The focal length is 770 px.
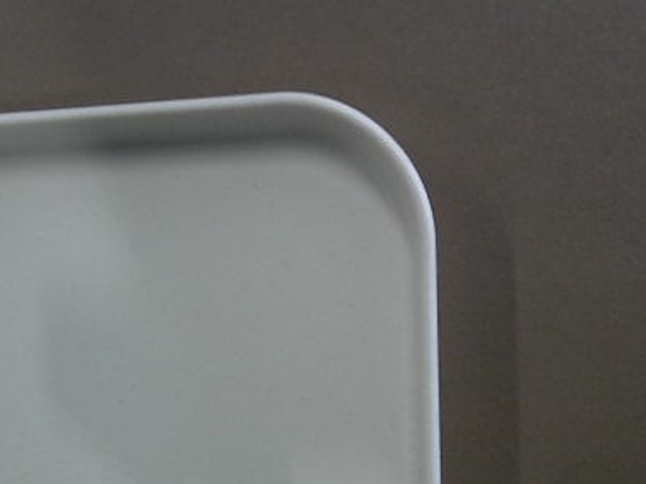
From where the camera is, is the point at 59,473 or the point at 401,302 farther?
the point at 59,473

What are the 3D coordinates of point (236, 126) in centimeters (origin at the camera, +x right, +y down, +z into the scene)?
(-2.1, -2.8, 18.7)

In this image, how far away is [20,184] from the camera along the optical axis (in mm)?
205

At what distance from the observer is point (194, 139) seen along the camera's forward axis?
0.193 meters

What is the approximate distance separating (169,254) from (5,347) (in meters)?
0.053

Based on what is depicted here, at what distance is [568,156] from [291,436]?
9.4 centimetres

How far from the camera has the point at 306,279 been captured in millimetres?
188

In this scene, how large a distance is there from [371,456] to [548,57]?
10.2 cm

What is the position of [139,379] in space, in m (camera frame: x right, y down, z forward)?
(-0.047, 0.035, 0.198)

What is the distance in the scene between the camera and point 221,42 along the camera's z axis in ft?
0.644

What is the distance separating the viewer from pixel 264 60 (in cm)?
19.3

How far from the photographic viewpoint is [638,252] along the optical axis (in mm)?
173

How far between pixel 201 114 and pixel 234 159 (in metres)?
0.014

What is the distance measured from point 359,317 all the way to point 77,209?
0.079 meters

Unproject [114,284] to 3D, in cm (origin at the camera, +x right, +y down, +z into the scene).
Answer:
(-5.4, 1.1, 20.0)

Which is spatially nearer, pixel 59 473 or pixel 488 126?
pixel 488 126

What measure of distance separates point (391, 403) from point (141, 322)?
67 millimetres

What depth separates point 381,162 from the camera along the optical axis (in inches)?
6.99

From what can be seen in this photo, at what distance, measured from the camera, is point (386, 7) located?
185 millimetres

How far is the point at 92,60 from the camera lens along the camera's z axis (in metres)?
0.205

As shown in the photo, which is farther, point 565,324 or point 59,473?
point 59,473
